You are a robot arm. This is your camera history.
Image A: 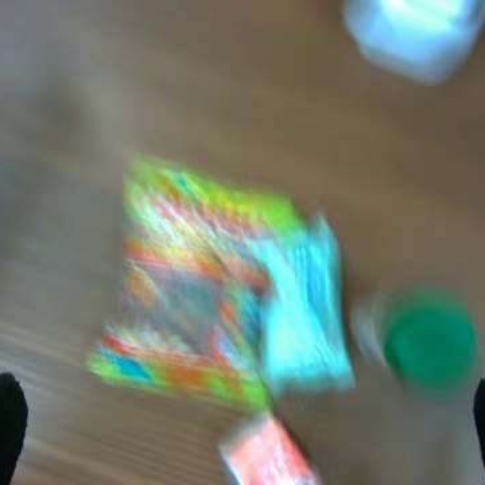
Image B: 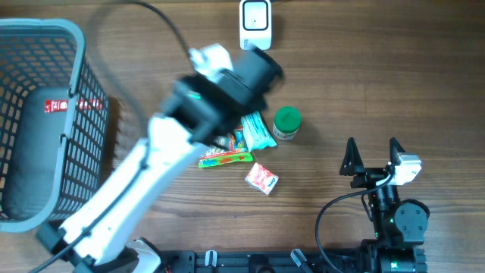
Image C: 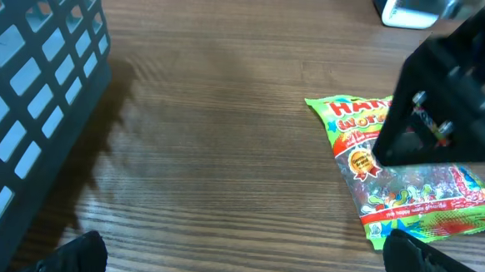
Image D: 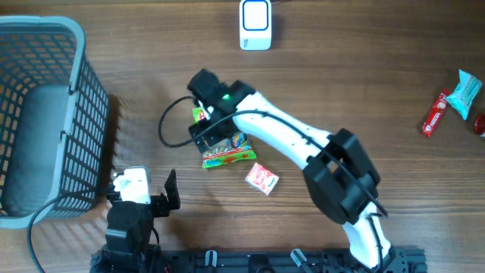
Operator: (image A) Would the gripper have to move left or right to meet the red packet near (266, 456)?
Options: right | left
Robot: right
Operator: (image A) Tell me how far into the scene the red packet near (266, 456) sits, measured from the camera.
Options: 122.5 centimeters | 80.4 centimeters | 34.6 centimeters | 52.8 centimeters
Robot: 34.6 centimeters
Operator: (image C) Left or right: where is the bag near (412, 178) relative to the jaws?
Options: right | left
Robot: right
